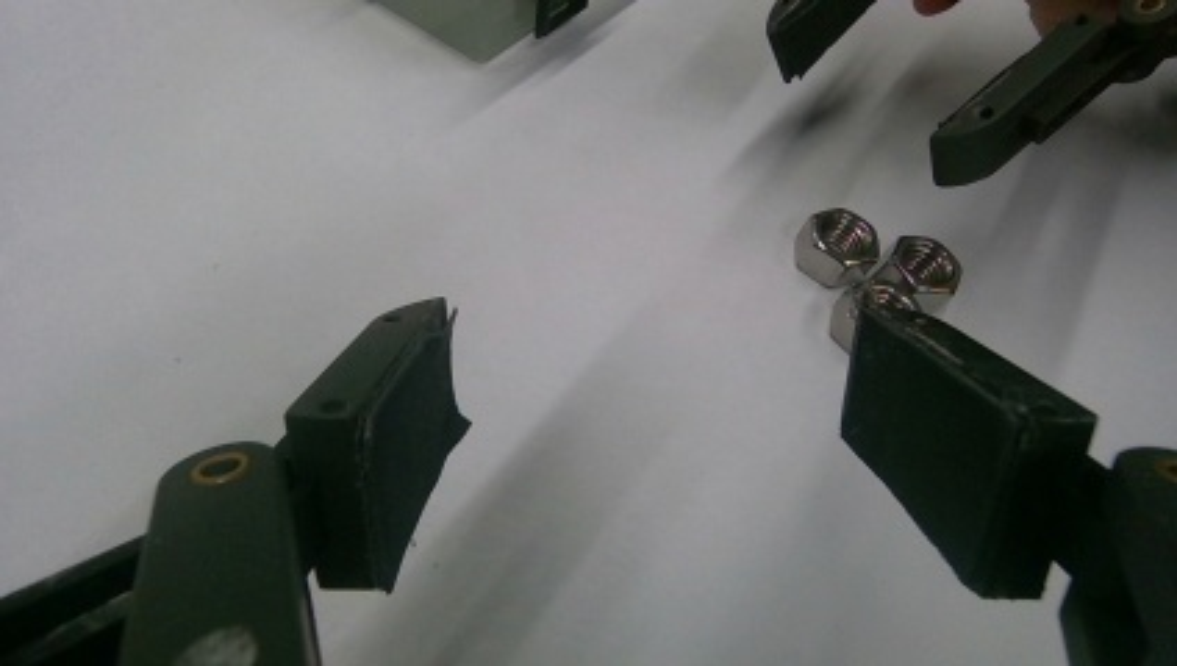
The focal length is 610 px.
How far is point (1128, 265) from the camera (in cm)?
20.6
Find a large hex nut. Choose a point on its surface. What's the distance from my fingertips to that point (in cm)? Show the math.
Where the fingertips would meet: pixel (642, 344), depth ≈ 11.2 cm
Large hex nut: pixel (920, 270), depth ≈ 17.4 cm
Forward = object depth − fingertip depth = 17.4 − 11.2 = 6.2 cm
Right of the fingertips ≈ 8.6 cm
Down from the fingertips ≈ -2.0 cm
Straight-line distance = √(forward² + right² + down²) = √(6.2² + 8.6² + (-2.0)²) = 10.8 cm
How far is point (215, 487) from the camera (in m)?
0.063
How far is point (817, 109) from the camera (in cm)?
22.4
